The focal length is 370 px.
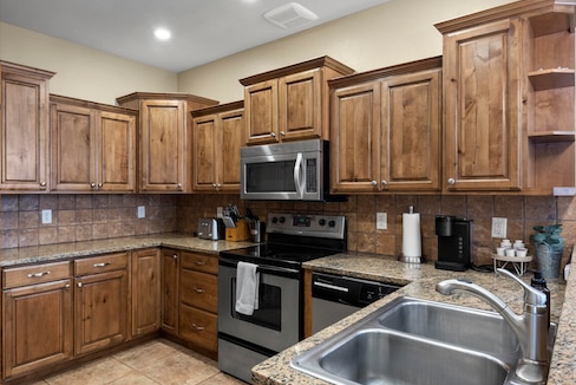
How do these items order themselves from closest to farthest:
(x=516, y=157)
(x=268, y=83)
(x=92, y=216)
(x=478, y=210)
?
1. (x=516, y=157)
2. (x=478, y=210)
3. (x=268, y=83)
4. (x=92, y=216)

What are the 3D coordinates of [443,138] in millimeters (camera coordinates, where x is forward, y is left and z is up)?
(2199, -895, 312)

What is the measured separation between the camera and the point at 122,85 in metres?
3.83

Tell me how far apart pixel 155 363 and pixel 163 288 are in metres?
0.64

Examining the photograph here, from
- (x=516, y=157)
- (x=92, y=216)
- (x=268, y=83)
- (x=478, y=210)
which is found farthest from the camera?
(x=92, y=216)

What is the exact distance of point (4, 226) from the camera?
116 inches

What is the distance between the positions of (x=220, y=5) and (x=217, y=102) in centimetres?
126

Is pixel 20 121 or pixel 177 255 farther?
pixel 177 255

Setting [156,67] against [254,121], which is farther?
[156,67]

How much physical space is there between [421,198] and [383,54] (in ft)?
3.61

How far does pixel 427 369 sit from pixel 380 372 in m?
0.15

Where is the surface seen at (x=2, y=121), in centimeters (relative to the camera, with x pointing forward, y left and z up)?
(262, 205, 51)

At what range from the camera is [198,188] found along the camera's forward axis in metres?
3.66

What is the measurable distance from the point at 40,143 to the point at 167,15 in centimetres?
140

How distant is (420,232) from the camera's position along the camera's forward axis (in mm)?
2603

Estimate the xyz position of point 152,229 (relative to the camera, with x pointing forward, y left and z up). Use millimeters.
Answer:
(4069, 1487, -406)

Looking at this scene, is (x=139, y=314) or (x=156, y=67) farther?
(x=156, y=67)

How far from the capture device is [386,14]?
2767 millimetres

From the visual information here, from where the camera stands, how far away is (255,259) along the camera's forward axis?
2.67 metres

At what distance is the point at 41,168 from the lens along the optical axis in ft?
9.41

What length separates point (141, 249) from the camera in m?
3.26

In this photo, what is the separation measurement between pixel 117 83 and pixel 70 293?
2139 millimetres

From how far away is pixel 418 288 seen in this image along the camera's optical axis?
183cm
